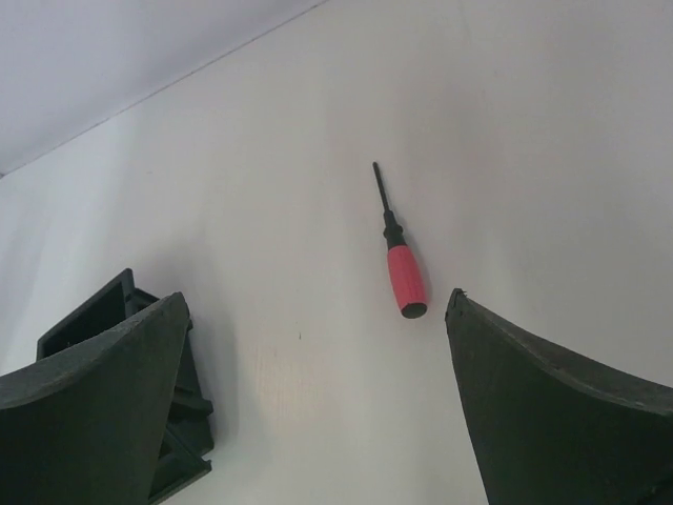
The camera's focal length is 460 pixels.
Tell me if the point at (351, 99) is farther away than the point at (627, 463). yes
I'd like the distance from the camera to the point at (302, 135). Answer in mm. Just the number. 462
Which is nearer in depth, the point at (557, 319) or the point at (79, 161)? point at (557, 319)
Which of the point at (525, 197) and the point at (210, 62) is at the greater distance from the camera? point at (210, 62)
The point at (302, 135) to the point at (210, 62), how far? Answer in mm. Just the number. 288
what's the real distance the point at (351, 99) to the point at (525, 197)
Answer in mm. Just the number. 209
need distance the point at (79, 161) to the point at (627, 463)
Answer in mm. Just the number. 786
